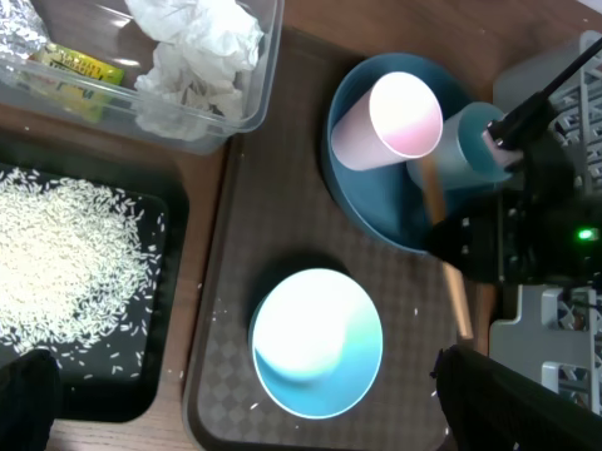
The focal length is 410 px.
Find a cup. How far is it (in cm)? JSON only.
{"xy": [369, 132], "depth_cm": 34.7}
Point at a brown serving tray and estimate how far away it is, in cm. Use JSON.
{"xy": [285, 233], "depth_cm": 38.7}
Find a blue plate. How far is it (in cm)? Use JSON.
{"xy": [376, 194], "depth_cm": 42.2}
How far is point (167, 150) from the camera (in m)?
0.365
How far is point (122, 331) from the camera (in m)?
0.328
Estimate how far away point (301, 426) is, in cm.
36.5
